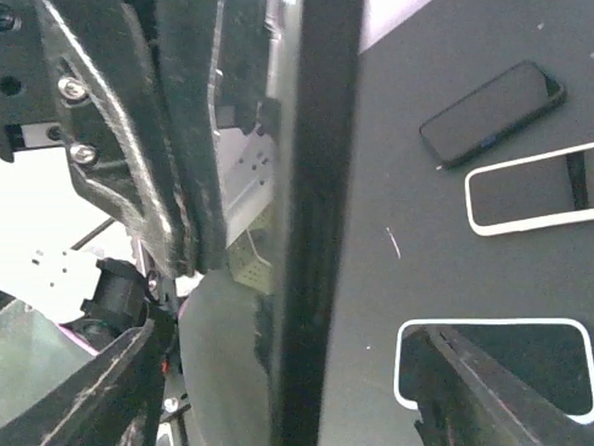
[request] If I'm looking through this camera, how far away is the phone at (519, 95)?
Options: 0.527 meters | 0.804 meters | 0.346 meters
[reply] 0.527 meters
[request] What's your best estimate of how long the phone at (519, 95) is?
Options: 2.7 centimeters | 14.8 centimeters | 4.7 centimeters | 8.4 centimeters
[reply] 14.8 centimeters
